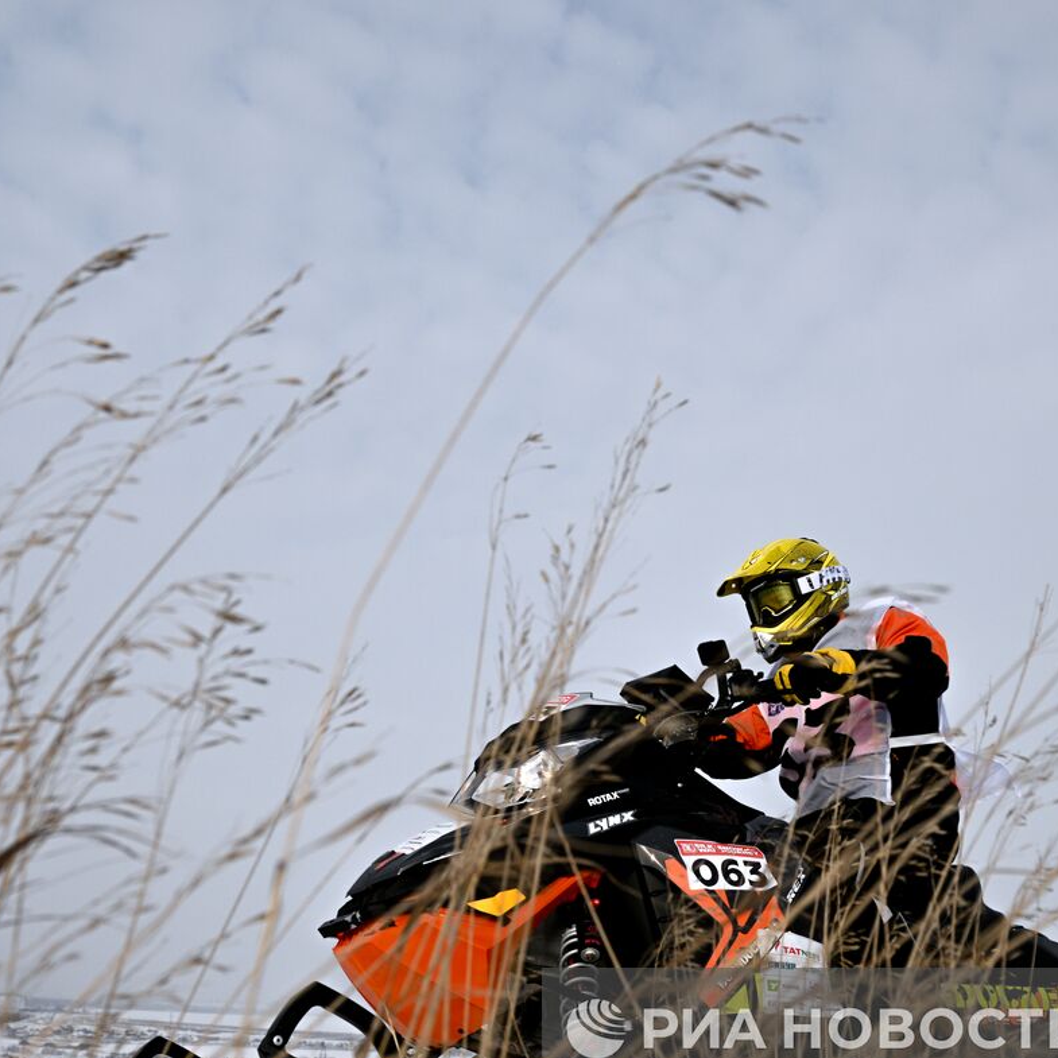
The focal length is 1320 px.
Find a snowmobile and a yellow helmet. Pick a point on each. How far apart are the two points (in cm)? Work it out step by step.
Snowmobile: at (644, 898), depth ≈ 311.1 cm
Yellow helmet: at (790, 593), depth ≈ 388.5 cm
Difference in the image plane ≈ 88.4 cm
Depth difference = 388.5 − 311.1 = 77.4 cm
Straight-line distance = √(difference in the image plane² + depth difference²) = √(88.4² + 77.4²) = 117.5 cm
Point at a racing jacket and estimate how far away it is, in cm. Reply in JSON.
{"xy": [847, 721], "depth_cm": 373.6}
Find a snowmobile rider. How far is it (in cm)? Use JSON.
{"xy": [853, 759], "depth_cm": 365.9}
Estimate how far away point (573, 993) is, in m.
2.896
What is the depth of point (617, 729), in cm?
325.4
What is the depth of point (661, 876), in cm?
311.4
